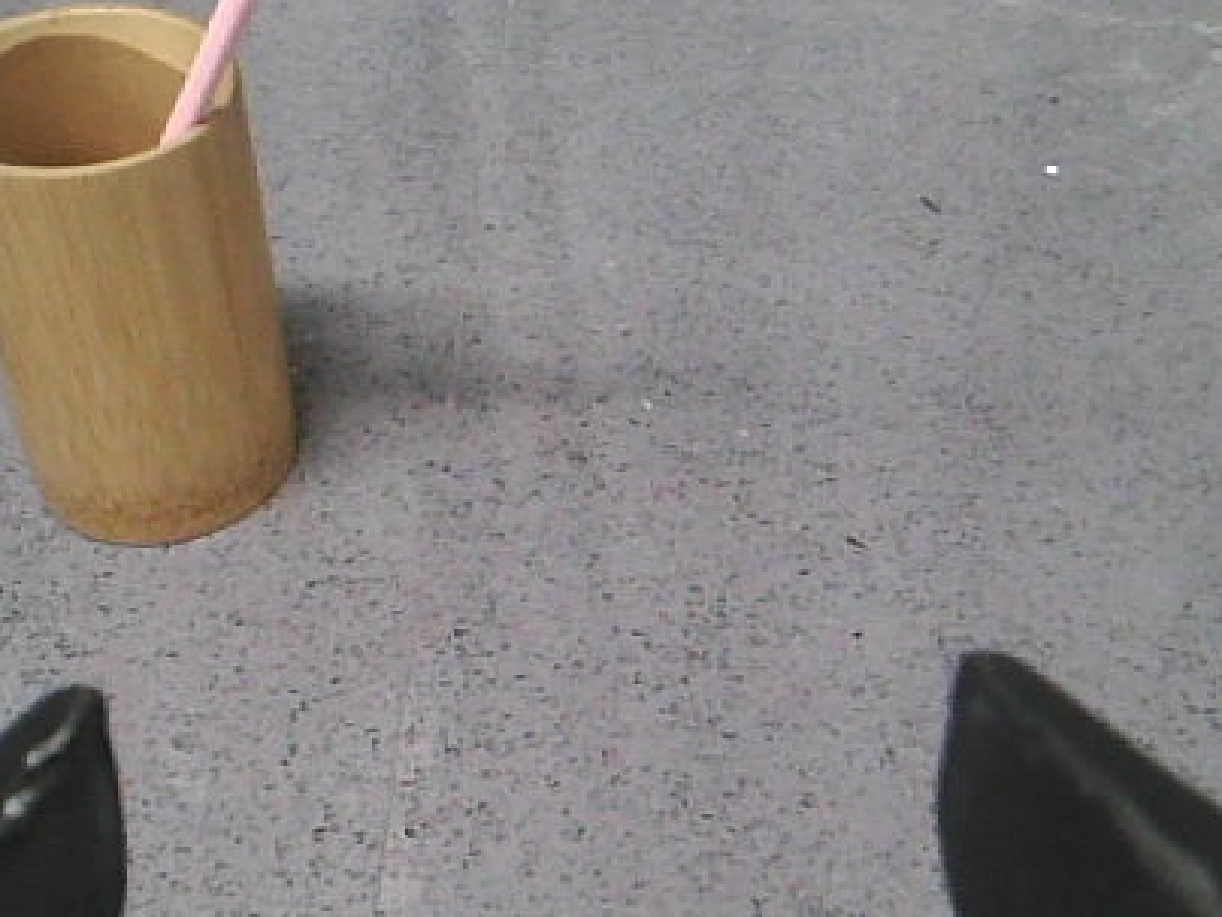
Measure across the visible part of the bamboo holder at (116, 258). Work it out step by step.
Physical size ≈ 14.6 cm
Opposite edges: (45, 13), (223, 522)
Apparent size = √((223 − 45)² + (522 − 13)²) = 539 px
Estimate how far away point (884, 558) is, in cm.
41.9
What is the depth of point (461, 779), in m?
0.367
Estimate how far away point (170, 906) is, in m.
0.344
